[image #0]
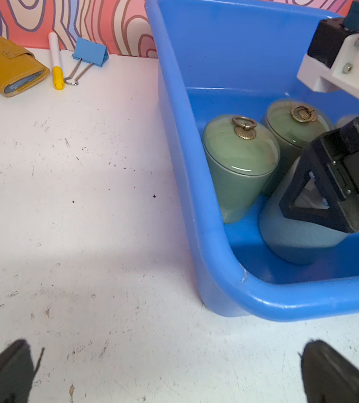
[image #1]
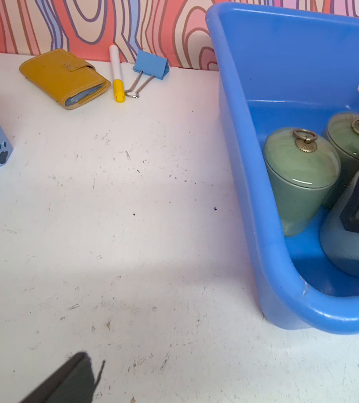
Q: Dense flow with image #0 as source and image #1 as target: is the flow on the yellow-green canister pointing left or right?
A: Right
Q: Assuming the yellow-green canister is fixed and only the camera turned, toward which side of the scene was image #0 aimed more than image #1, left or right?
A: Right
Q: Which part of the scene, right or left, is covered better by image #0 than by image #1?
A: Right
